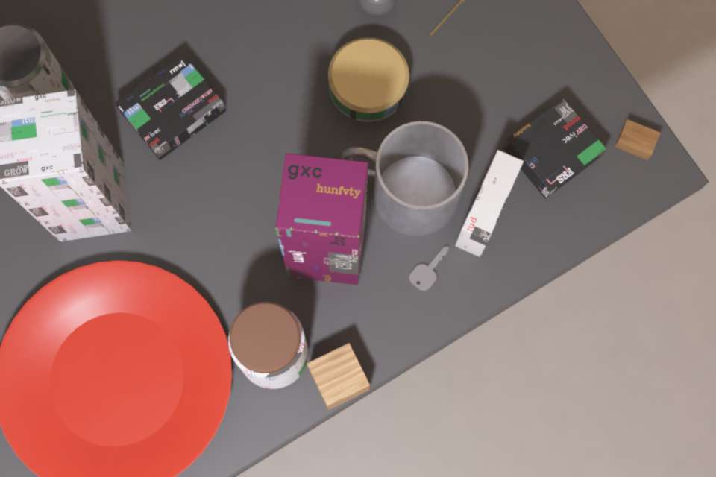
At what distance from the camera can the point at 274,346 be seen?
37.83 inches

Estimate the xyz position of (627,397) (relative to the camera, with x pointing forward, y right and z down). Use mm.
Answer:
(1861, 469, 277)

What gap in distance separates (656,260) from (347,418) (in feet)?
2.044

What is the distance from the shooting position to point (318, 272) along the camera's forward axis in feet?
3.465

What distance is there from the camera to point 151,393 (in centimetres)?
106.3

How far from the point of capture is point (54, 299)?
107.3 cm

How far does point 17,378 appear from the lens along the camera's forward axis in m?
1.055

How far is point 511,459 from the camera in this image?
6.015 ft

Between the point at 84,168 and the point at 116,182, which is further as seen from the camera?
the point at 116,182

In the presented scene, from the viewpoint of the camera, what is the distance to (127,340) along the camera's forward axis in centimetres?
107.6

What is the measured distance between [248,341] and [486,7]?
1.548 feet

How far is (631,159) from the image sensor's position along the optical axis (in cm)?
113.0

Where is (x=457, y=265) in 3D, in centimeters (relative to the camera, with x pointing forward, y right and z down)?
(110.1, 10.3, 2.8)

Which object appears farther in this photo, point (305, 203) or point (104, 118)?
point (104, 118)

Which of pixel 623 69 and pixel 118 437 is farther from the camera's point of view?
pixel 623 69

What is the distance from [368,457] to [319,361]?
0.845 m

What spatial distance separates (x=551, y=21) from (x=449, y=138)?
227 millimetres
